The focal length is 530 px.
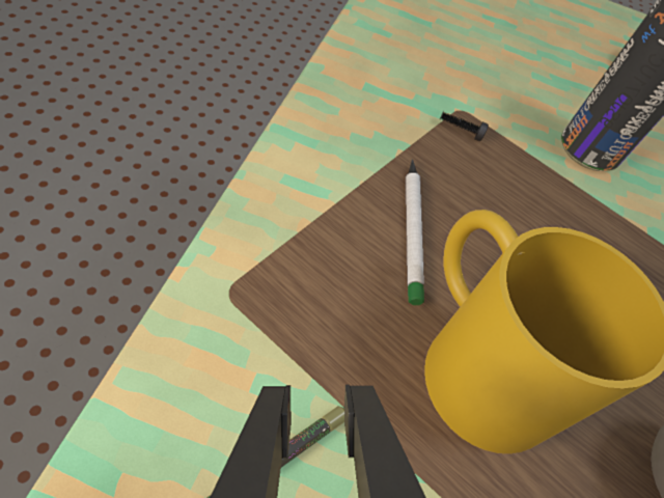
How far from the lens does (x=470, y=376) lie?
25.0 centimetres

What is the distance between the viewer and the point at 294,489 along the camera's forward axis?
0.821 feet

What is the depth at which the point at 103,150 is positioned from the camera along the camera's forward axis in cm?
143.6

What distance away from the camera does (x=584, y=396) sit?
0.699 feet

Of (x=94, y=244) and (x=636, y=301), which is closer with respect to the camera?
(x=636, y=301)

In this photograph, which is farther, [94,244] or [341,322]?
[94,244]

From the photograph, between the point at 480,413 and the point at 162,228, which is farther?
the point at 162,228

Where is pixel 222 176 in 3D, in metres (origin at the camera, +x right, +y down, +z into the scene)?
(-0.302, -0.199, 1.467)

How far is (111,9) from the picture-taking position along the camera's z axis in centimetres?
179.8

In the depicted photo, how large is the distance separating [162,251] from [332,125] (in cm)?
98.3

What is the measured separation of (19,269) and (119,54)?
0.818 m

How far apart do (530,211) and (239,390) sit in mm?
248

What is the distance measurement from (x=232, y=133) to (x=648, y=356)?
57.57 inches

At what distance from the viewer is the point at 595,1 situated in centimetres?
62.0

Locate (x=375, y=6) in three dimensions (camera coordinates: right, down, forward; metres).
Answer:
(0.042, -0.235, 0.516)

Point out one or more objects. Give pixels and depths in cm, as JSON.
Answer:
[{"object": "can", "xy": [621, 101], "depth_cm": 38.4}, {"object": "pen", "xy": [414, 238], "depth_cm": 34.1}, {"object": "mug", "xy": [563, 313], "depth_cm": 28.6}, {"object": "pencil", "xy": [313, 434], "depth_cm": 25.9}, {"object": "bolt", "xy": [466, 126], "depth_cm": 42.0}]

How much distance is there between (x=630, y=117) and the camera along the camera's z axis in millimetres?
388

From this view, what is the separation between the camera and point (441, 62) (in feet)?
1.584
